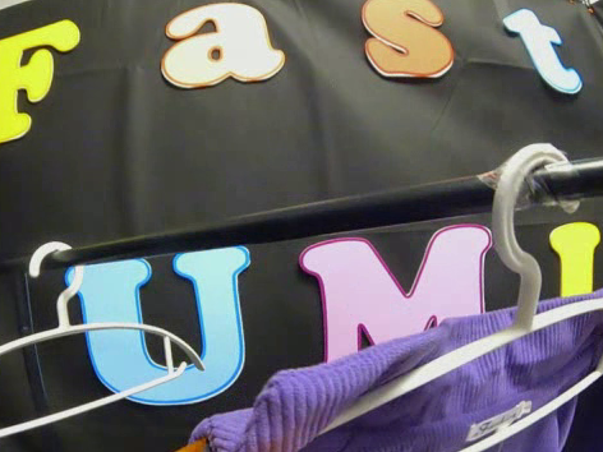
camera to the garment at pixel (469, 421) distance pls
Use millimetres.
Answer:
Approximately 169 millimetres.
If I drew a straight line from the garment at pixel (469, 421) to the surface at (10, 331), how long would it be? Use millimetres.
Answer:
I'd say 756 millimetres.
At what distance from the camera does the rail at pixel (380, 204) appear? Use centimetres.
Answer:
Looks like 18 centimetres.
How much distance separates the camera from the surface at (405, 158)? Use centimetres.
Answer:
Looks like 68 centimetres.
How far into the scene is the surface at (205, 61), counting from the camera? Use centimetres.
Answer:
Its depth is about 69 centimetres.
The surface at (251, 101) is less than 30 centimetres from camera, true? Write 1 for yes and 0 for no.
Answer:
0
